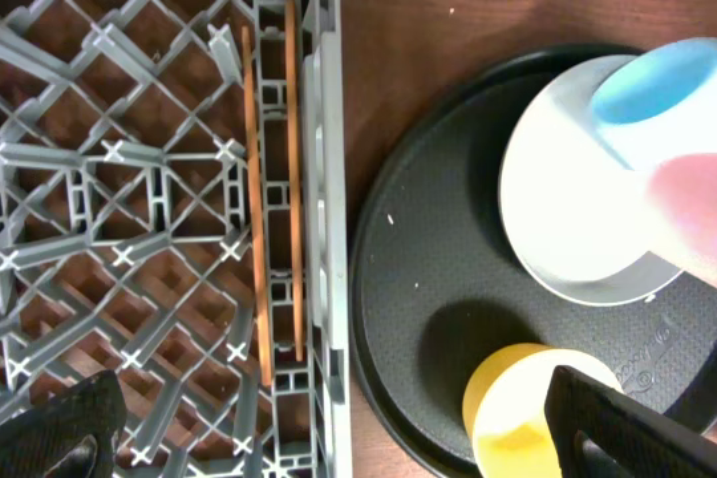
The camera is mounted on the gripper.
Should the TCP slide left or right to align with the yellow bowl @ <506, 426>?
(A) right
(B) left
(A)
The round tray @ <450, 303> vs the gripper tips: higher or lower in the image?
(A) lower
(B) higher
(B)
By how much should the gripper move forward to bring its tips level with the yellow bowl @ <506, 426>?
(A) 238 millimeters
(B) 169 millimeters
(B)
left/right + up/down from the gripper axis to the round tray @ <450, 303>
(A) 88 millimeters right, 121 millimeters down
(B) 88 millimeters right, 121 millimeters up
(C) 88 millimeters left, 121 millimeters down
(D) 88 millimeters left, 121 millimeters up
(A)
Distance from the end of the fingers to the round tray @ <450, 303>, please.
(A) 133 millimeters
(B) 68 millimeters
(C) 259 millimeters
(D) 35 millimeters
(C)
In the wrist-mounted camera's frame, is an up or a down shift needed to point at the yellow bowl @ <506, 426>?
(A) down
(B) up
(A)
